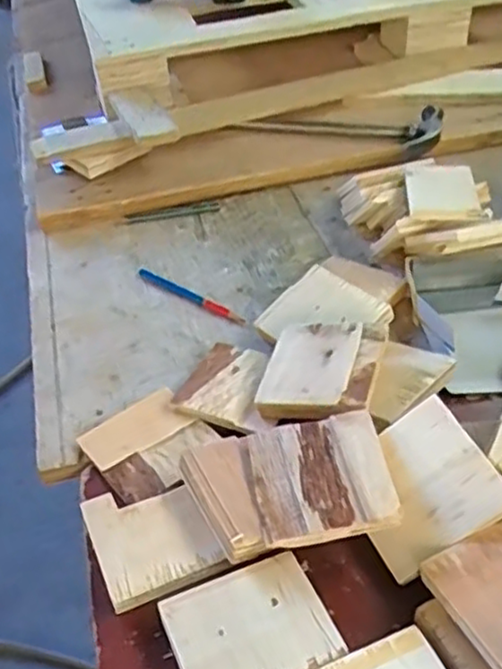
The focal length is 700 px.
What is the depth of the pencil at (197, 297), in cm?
68.4
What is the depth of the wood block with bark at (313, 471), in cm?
46.4
